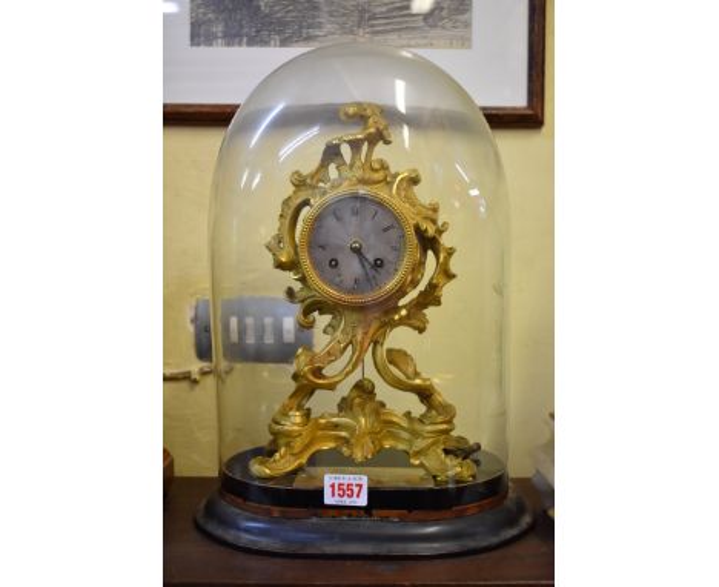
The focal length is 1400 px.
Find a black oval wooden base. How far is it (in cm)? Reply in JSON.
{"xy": [358, 523], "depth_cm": 121.4}
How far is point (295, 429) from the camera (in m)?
1.258
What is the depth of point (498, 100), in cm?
147.5
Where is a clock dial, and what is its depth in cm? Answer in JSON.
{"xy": [357, 245], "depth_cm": 123.9}
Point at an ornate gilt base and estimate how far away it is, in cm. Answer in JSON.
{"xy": [367, 437], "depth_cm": 125.6}
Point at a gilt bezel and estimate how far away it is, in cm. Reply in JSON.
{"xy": [380, 291], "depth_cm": 124.3}
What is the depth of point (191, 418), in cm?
151.1
